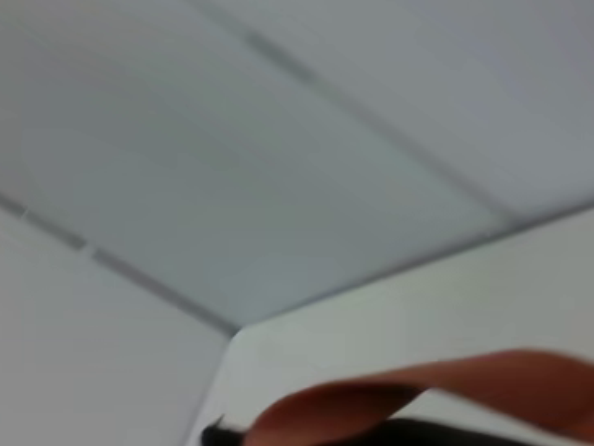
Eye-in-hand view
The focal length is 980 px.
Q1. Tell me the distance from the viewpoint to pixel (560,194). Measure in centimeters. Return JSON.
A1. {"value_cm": 59}

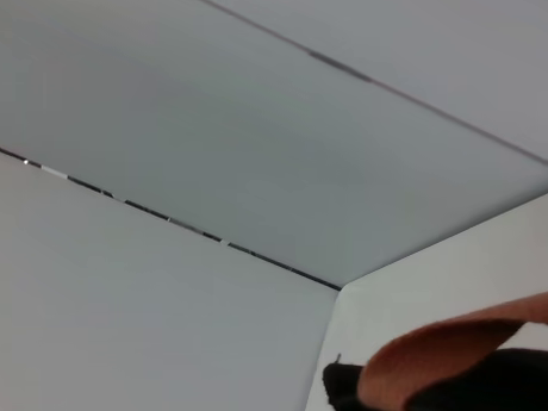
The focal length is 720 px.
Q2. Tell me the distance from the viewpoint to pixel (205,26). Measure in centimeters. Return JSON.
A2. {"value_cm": 50}

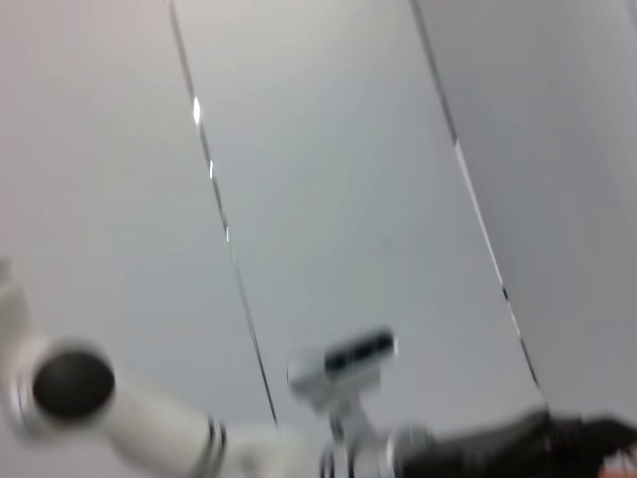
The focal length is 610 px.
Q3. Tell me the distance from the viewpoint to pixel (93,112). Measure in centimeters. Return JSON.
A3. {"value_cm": 91}

